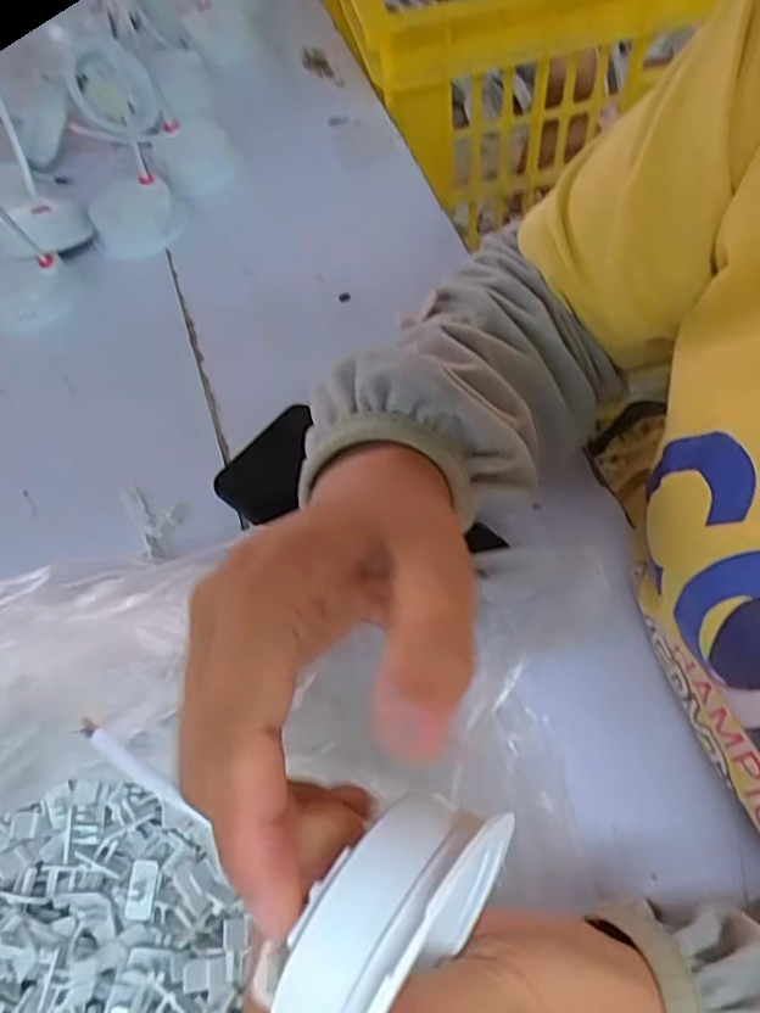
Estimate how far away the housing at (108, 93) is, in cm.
56.4
